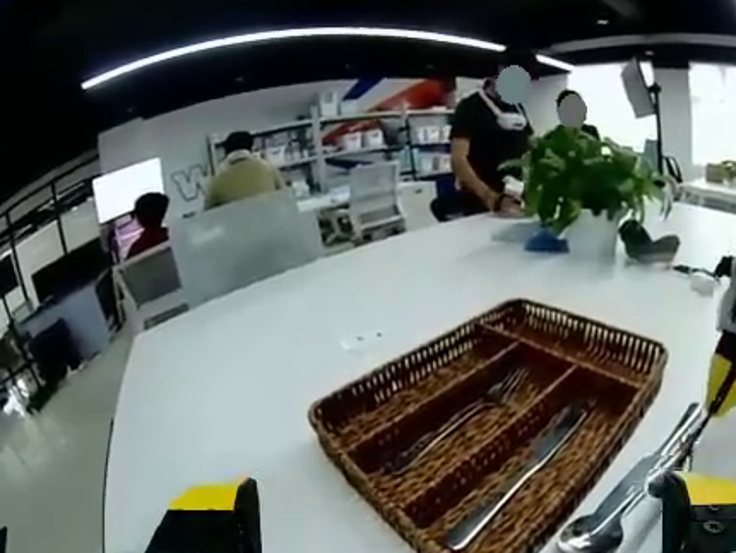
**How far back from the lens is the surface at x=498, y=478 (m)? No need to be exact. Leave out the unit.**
0.27

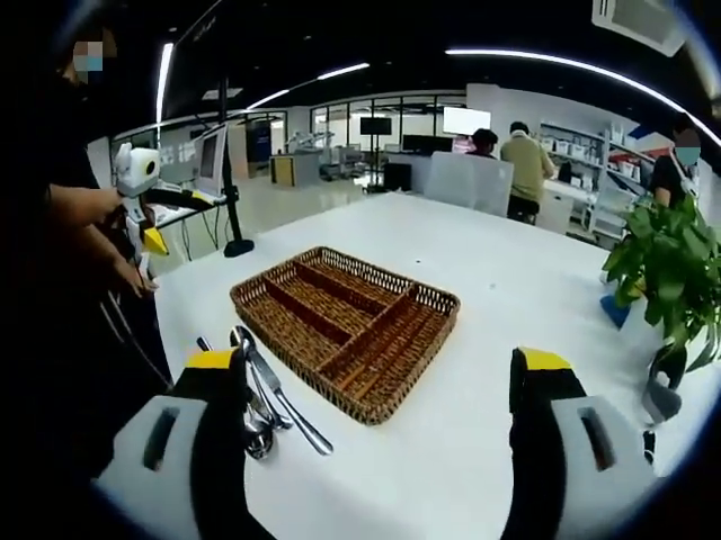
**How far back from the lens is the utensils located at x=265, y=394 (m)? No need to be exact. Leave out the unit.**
0.26

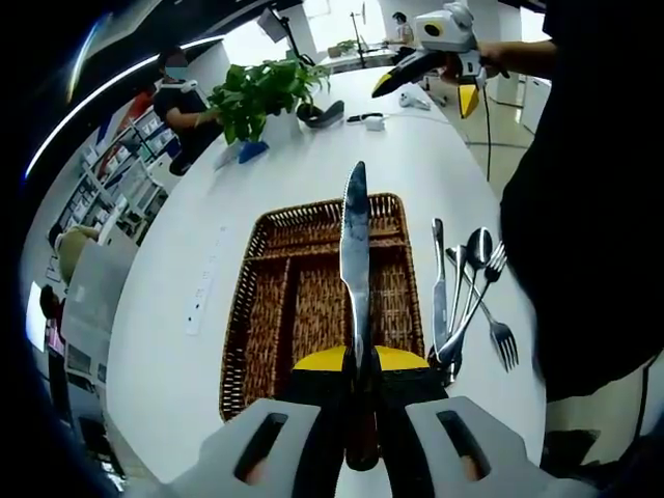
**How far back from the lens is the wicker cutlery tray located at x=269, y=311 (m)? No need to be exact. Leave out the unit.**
0.31

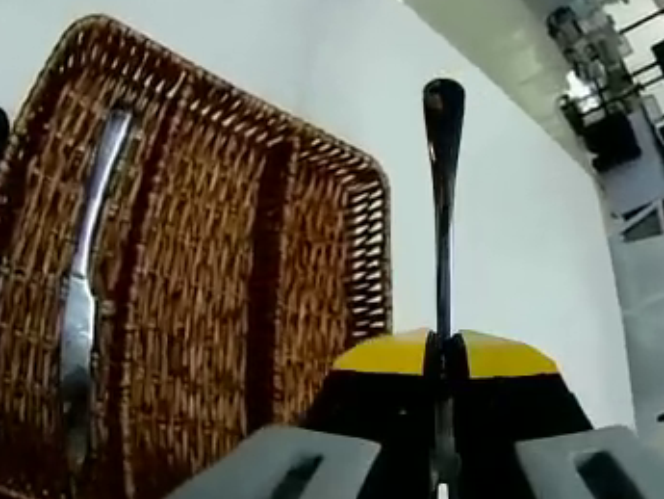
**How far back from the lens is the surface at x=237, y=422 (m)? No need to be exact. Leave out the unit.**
0.24

